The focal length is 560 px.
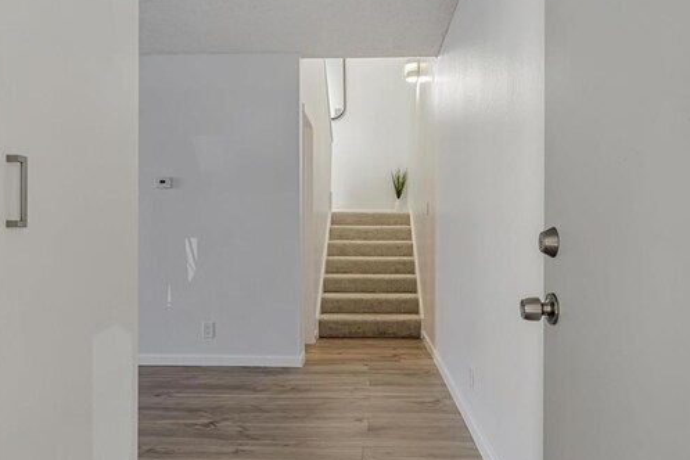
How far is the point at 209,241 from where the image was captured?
168 inches

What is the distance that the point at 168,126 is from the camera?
14.0ft

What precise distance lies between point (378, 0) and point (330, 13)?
1.15 ft

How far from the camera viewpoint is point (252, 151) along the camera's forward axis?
425 cm

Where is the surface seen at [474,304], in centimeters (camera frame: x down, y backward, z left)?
(36, -270, -63)

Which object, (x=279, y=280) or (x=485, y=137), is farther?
(x=279, y=280)

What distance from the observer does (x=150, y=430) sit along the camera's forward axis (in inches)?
112

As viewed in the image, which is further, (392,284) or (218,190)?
(392,284)

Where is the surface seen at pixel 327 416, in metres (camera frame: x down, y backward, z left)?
(1.01, -3.02, 0.09)

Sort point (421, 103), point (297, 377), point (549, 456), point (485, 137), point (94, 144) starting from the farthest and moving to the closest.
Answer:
point (421, 103) → point (297, 377) → point (485, 137) → point (94, 144) → point (549, 456)

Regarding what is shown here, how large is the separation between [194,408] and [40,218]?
2.36m

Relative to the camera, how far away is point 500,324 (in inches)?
85.2

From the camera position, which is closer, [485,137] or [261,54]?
[485,137]

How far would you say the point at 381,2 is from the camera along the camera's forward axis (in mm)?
3262

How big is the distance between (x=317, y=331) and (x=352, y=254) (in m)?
1.44

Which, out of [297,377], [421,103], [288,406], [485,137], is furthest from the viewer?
[421,103]

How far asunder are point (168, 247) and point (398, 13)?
2360mm

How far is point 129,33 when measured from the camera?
1.48m

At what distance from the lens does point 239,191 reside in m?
4.25

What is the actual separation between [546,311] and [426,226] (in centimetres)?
406

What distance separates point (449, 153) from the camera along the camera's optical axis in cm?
360

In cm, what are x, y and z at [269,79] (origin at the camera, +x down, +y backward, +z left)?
(-112, -424, 56)

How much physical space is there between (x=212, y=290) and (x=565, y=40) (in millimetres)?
3635
